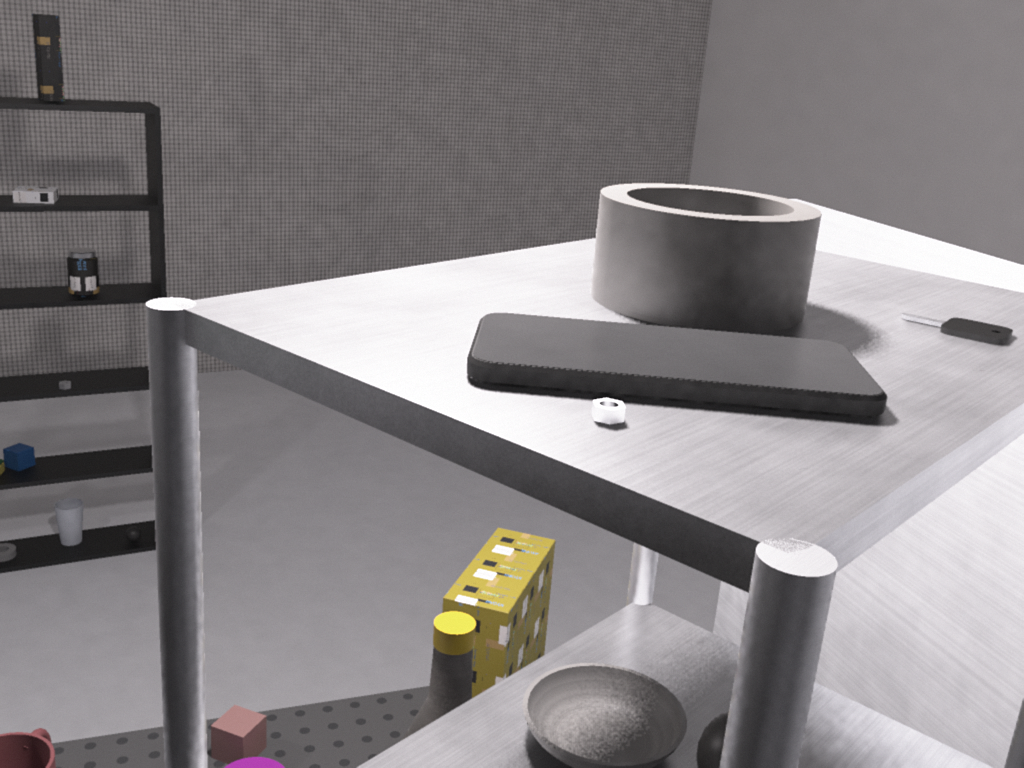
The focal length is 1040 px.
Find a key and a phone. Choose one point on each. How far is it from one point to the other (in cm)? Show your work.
Key: at (967, 329), depth ≈ 46.9 cm
Phone: at (672, 365), depth ≈ 36.5 cm
Gap across the image ≈ 15.0 cm
Depth gap = 46.9 - 36.5 = 10.4 cm
Straight-line distance = sqrt(gap across the image^2 + depth gap^2) = sqrt(15.0^2 + 10.4^2) = 18.3 cm
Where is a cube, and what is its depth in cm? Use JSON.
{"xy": [238, 735], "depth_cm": 101.3}
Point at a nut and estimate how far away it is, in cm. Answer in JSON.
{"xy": [608, 411], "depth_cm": 32.7}
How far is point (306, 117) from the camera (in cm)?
401.9
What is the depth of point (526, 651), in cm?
105.5
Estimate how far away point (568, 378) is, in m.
0.352
